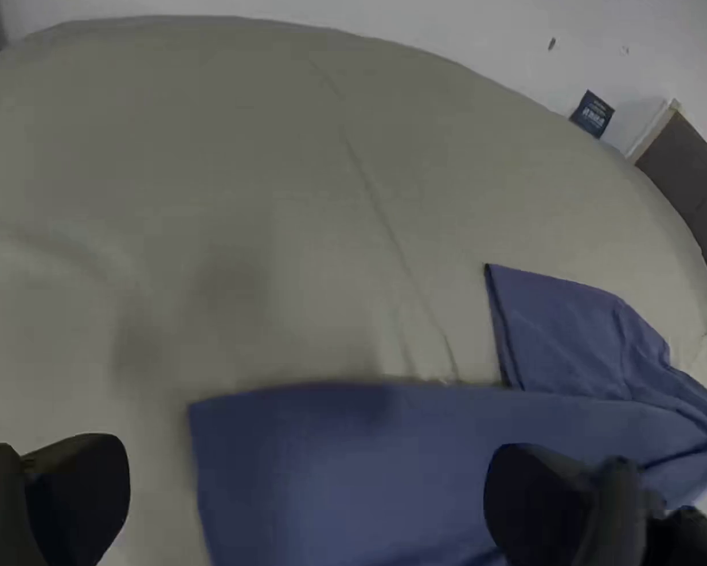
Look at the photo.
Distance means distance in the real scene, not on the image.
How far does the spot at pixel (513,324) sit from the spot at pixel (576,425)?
about 108 mm
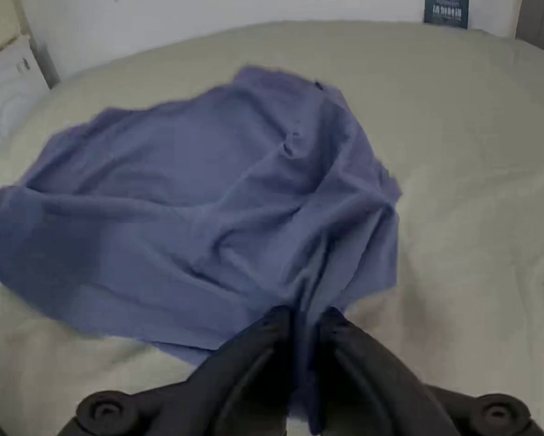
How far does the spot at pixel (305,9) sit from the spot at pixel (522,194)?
about 908 mm
